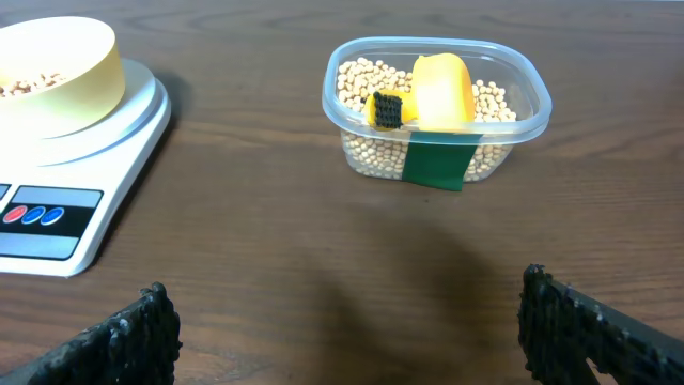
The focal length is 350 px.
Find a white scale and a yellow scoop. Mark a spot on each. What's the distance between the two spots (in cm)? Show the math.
White scale: at (70, 172), depth ≈ 26.3 cm
Yellow scoop: at (438, 103), depth ≈ 22.8 cm
Offset across the image ≈ 27.6 cm
Depth offset = 26.3 - 22.8 = 3.5 cm
Total distance = √(offset across the image² + depth offset²) = √(27.6² + 3.5²) = 27.8 cm
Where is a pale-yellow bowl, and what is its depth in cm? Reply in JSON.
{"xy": [65, 46], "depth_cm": 30.3}
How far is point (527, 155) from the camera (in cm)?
30.6
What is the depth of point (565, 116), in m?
0.34
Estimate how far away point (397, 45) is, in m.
0.29
